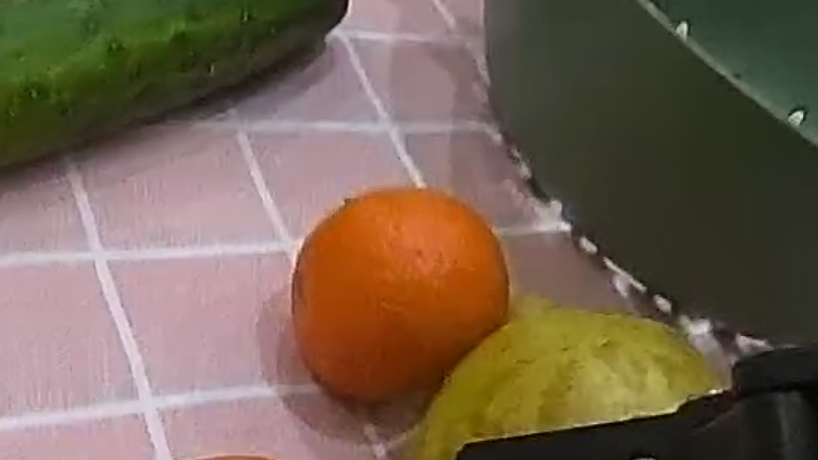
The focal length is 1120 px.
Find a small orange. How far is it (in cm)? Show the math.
Position in the image: (400, 283)
Opposite edges: (309, 369), (475, 212)
Size in pixels = sqrt((475 - 309)**2 + (369 - 212)**2) = 228 px
True size ~ 4.7 cm
Depth = focal length * true size / size in pixels = 1120 * 4.7 / 228 = 23.1 cm
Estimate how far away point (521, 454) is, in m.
0.159
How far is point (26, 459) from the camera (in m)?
0.209
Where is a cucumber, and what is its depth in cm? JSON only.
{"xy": [11, 79], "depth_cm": 23.2}
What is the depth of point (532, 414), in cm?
18.0
